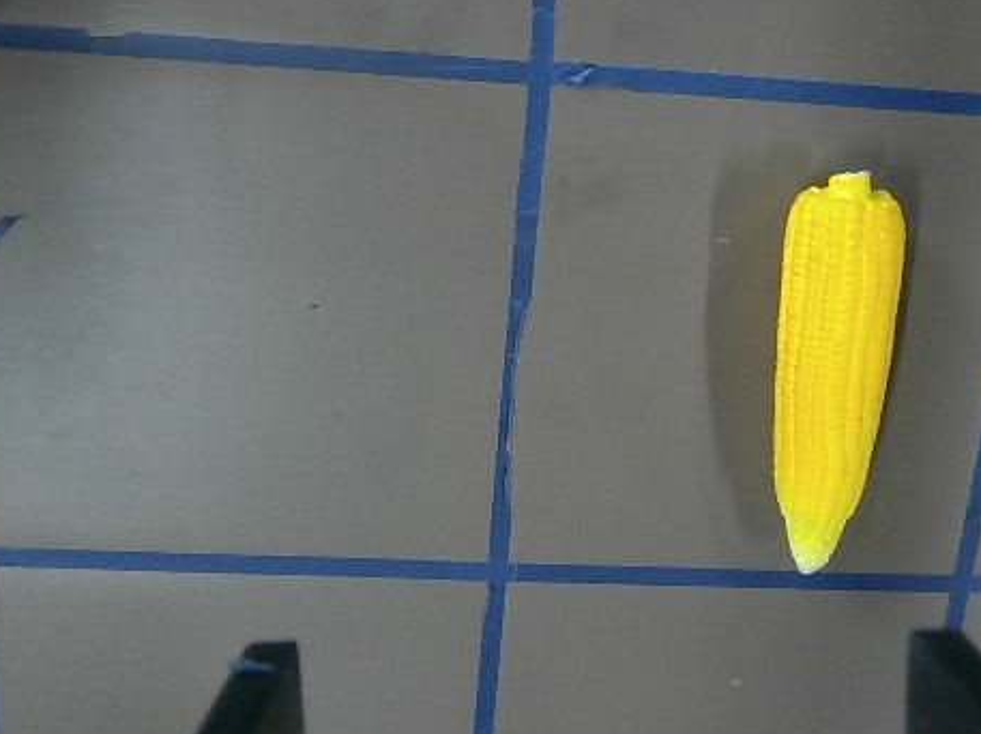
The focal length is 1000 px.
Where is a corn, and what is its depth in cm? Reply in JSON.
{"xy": [846, 230], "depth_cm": 41.7}
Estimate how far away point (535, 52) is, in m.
0.43
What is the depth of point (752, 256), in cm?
46.2
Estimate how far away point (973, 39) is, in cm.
44.4
